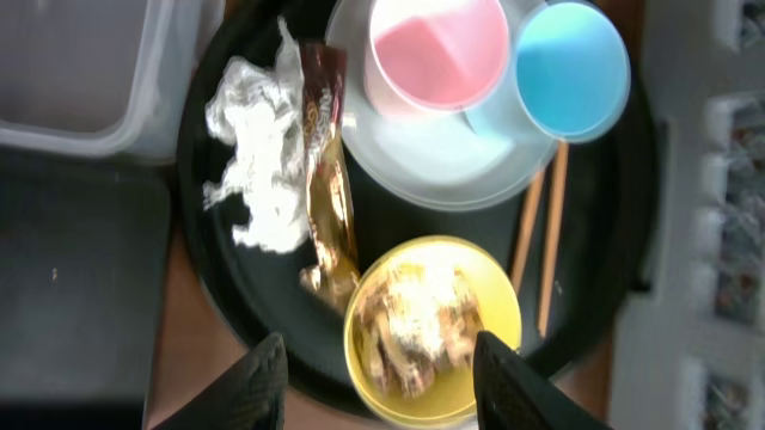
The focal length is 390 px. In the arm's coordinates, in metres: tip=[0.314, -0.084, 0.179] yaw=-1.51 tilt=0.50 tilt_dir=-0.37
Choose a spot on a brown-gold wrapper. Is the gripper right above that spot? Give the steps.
Brown-gold wrapper: pixel (330, 278)
Going straight down, the gripper lands at: (327, 265)
Error right in the picture ≈ 0.001 m
Error up in the picture ≈ -0.009 m
Picture right, in the arm's axes = (cos(yaw), sin(yaw)) = (cos(-1.51), sin(-1.51)) = (0.061, -0.998)
Picture up, in the arm's axes = (-sin(yaw), cos(yaw)) = (0.998, 0.061)
Move = error right × picture right + error up × picture up = 0.001 × (0.061, -0.998) + (-0.009) × (0.998, 0.061) = (-0.009, -0.002) m
New position = tip + move = (0.314, -0.084) + (-0.009, -0.002) = (0.305, -0.086) m
Distance to move = √((-0.009)² + (-0.002)²) = 0.009 m
Lined up (within 0.02 m)? 0.009 < 0.02, so yes
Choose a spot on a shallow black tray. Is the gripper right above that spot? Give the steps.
Shallow black tray: pixel (264, 303)
Going straight down, the gripper lands at: (327, 265)
Error right in the picture ≈ -0.042 m
Error up in the picture ≈ -0.030 m
Picture right, in the arm's axes = (cos(yaw), sin(yaw)) = (cos(-1.51), sin(-1.51)) = (0.061, -0.998)
Picture up, in the arm's axes = (-sin(yaw), cos(yaw)) = (0.998, 0.061)
Move = error right × picture right + error up × picture up = -0.042 × (0.061, -0.998) + (-0.030) × (0.998, 0.061) = (-0.033, 0.040) m
New position = tip + move = (0.314, -0.084) + (-0.033, 0.040) = (0.281, -0.044) m
Distance to move = √((-0.033)² + 0.040²) = 0.052 m
Lined up (within 0.02 m)? 0.052 ≥ 0.02, so no
